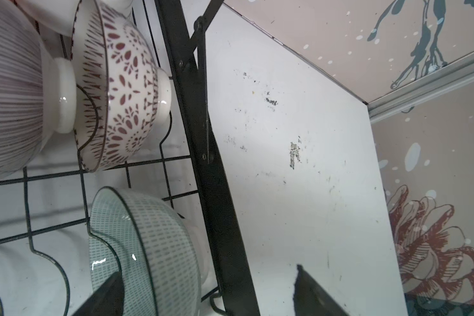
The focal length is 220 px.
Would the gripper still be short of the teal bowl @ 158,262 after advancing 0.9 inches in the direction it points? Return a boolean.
False
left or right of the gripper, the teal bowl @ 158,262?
Left
